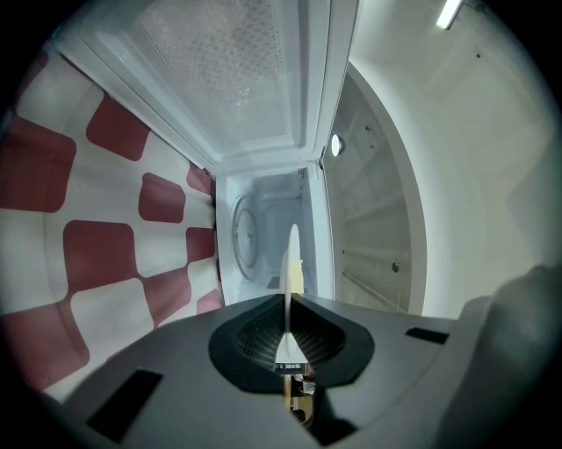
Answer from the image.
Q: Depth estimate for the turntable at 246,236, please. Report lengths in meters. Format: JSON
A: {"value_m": 0.357}
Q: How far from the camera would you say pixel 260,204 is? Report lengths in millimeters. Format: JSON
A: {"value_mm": 506}
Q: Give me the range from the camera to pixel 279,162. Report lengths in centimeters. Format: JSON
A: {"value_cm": 24.7}
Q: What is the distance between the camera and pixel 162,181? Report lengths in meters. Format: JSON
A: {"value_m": 0.151}
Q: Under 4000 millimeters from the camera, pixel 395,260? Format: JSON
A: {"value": true}
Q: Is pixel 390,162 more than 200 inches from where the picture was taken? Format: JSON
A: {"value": false}
